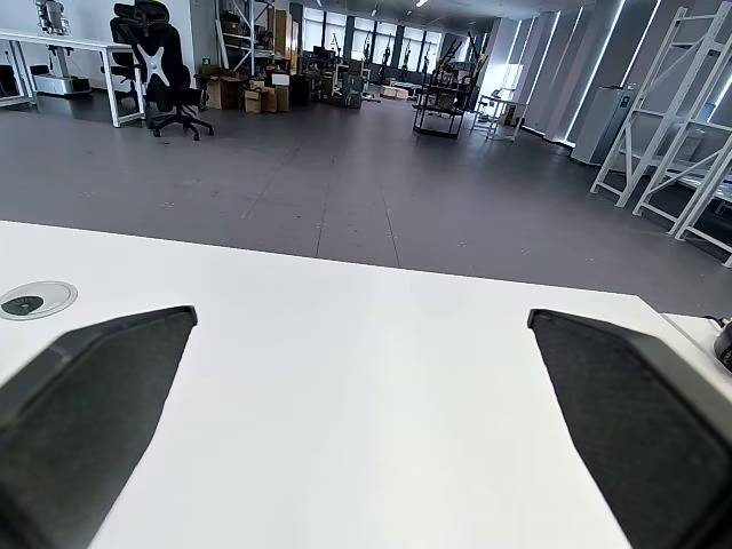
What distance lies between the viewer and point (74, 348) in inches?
2.32

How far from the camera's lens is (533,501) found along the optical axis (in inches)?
8.99

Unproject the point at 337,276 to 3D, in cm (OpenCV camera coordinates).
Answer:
(-3.4, -2.2, 42.3)

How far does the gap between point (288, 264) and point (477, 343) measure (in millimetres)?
237

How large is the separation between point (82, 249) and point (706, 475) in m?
0.496

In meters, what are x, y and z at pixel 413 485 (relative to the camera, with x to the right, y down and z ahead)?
(0.031, 0.124, 0.226)

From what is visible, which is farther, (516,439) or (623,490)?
(516,439)

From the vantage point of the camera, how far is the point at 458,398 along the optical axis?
292 millimetres

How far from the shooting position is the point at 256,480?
21.2 cm

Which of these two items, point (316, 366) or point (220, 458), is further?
point (316, 366)

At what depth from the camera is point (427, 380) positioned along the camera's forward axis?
0.994 ft

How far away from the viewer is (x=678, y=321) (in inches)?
18.72

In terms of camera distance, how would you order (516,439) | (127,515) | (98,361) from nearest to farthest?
(98,361) → (127,515) → (516,439)

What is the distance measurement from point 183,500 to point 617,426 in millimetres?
220

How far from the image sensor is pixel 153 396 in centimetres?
8.2

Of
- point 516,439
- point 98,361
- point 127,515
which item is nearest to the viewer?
point 98,361

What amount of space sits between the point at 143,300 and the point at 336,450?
0.236 m

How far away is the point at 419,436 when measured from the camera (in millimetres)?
256

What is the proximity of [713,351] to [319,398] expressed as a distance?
49.7 centimetres

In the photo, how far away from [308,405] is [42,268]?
312mm

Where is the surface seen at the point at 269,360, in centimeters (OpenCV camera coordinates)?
(-8.1, 5.7, 29.3)

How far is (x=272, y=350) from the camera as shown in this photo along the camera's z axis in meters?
0.303
